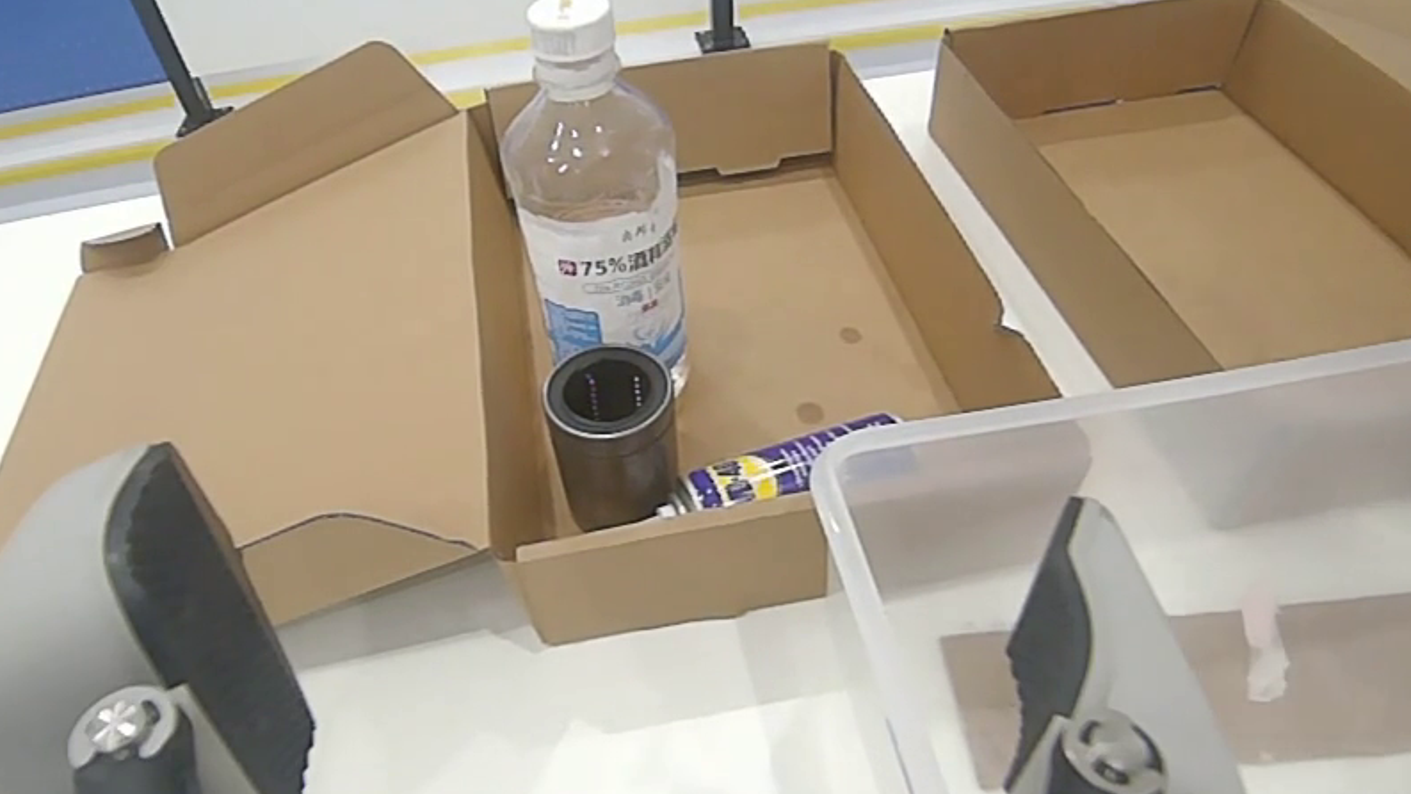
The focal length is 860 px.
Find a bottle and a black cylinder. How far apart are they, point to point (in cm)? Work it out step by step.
Bottle: pixel (593, 189), depth ≈ 31.5 cm
Black cylinder: pixel (607, 431), depth ≈ 31.6 cm
Difference across the image ≈ 9.0 cm
Depth difference = 31.6 - 31.5 = 0.1 cm
Straight-line distance = √(difference across the image² + depth difference²) = √(9.0² + 0.1²) = 9.0 cm
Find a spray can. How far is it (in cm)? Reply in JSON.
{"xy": [767, 469], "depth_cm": 33.2}
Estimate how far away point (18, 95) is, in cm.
227.2
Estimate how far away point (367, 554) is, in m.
0.283
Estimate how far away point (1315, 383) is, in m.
0.273
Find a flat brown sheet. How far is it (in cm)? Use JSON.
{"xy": [1376, 666], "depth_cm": 30.3}
